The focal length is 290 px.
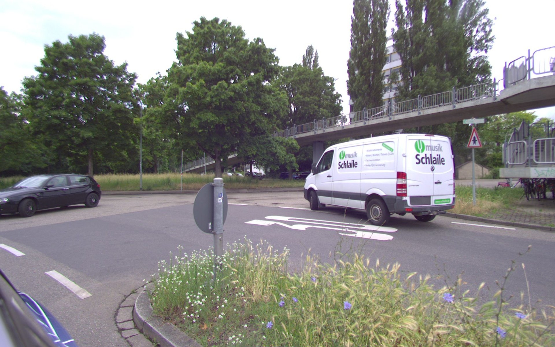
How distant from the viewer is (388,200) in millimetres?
7284

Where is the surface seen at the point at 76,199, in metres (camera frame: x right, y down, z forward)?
(-7.95, 1.08, 11.63)

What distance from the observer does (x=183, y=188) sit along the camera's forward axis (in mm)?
24489

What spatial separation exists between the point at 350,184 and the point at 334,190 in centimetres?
82

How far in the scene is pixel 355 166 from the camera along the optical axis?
326 inches

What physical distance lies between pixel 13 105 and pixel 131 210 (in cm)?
2333

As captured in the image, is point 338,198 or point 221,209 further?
point 221,209

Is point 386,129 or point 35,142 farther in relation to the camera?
point 35,142

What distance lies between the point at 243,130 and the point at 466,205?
19413mm

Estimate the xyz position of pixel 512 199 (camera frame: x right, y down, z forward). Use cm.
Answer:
(1014, 109, 1220)

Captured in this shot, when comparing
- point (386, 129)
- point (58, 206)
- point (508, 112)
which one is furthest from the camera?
point (386, 129)

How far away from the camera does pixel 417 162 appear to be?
6.58 m

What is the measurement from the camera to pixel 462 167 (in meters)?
7.24

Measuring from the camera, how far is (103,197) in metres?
12.8

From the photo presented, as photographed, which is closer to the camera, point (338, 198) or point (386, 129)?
point (338, 198)

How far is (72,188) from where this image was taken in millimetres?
11419

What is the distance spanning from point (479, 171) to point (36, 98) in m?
26.6

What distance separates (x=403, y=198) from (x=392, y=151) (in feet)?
3.90

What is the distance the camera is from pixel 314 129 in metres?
34.5

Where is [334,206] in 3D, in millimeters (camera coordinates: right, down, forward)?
(1979, 1064, 9301)

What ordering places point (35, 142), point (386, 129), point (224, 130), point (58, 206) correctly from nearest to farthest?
point (58, 206) < point (386, 129) < point (224, 130) < point (35, 142)

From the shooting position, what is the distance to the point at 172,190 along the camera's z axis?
24.0 metres

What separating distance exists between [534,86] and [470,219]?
15.9 ft
